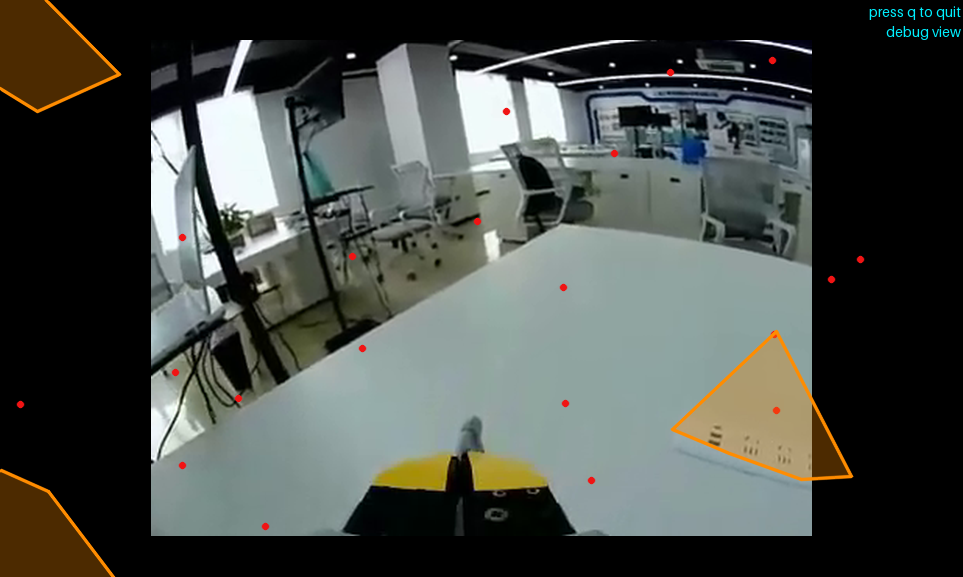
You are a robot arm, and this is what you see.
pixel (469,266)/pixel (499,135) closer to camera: pixel (469,266)
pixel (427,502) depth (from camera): 0.07 metres
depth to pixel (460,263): 2.92 metres
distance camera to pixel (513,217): 3.25 metres
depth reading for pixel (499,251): 3.09 metres
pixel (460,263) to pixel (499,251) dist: 0.41 metres
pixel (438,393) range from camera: 0.36 metres
